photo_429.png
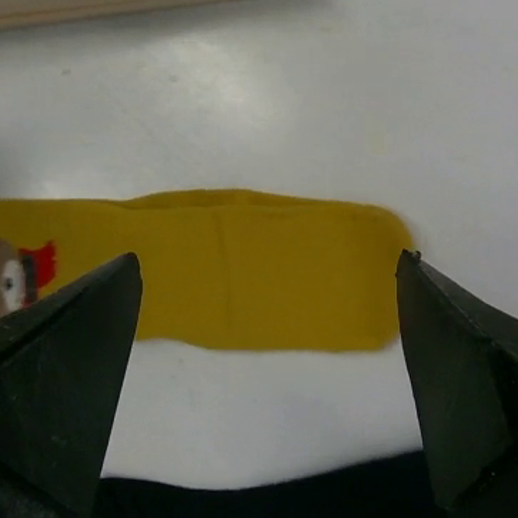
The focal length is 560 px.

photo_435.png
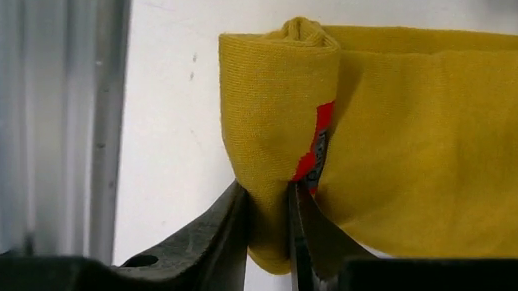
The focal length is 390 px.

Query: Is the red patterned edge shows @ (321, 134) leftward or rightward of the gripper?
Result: right
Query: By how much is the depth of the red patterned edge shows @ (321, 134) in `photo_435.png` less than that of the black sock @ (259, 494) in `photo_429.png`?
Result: 17.9 cm
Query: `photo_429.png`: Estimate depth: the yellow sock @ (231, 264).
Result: 30.6 cm
